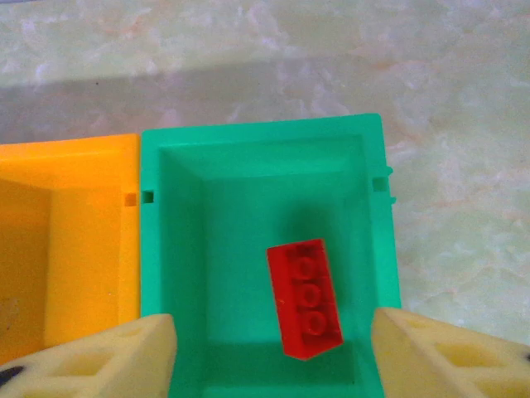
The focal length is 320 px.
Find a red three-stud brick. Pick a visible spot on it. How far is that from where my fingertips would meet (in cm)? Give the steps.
Where the fingertips would meet: pixel (273, 325), depth ≈ 9.3 cm
Red three-stud brick: pixel (305, 298), depth ≈ 18.4 cm
Ahead = object depth - fingertip depth = 18.4 - 9.3 = 9.1 cm
Right of the fingertips ≈ 2.0 cm
Down from the fingertips ≈ 2.0 cm
Distance = √(ahead² + right² + down²) = √(9.1² + 2.0² + 2.0²) = 9.5 cm
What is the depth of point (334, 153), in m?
0.181
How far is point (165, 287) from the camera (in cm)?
15.7
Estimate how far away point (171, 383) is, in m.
0.157
